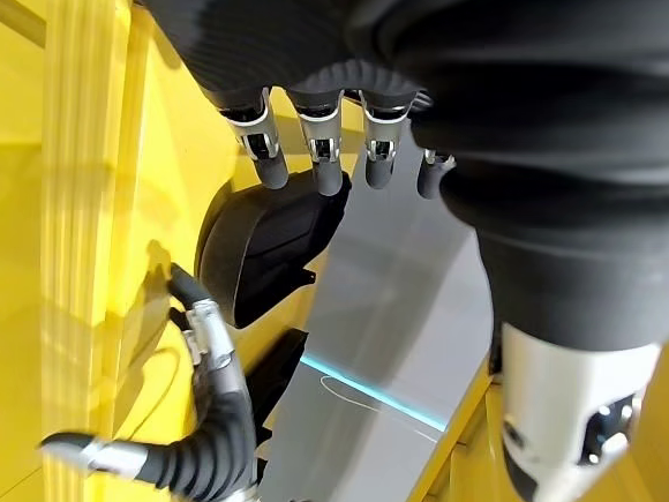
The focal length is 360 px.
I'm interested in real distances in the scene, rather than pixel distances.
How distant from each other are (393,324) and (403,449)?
354 millimetres

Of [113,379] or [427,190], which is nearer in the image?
[427,190]

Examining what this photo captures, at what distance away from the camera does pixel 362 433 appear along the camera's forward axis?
94.9cm

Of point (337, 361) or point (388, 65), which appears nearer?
point (388, 65)

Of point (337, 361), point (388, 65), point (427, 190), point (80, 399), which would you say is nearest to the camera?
point (388, 65)

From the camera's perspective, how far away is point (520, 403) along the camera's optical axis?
0.069 m

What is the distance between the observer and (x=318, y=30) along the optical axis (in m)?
0.071

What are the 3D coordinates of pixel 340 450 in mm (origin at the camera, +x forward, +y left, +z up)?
(976, -18, -553)

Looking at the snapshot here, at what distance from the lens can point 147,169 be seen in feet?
0.714

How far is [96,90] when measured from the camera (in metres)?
0.186

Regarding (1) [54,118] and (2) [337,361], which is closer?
(1) [54,118]

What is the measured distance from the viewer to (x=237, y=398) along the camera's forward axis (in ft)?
0.720

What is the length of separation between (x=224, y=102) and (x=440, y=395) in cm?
91.6

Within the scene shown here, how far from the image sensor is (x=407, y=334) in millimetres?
865

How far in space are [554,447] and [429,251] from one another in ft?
2.507

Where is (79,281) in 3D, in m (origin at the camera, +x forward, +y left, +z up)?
(0.225, 0.155, -0.019)

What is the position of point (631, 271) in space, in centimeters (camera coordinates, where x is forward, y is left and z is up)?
(5.0, -4.2, -0.3)

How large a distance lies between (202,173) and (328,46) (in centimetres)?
23.4

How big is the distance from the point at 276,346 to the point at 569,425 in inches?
24.84

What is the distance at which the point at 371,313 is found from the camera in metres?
0.874

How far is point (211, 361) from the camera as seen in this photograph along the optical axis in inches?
8.80

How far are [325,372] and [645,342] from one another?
0.935 metres

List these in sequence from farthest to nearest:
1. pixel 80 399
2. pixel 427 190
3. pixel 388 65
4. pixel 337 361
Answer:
1. pixel 337 361
2. pixel 80 399
3. pixel 427 190
4. pixel 388 65
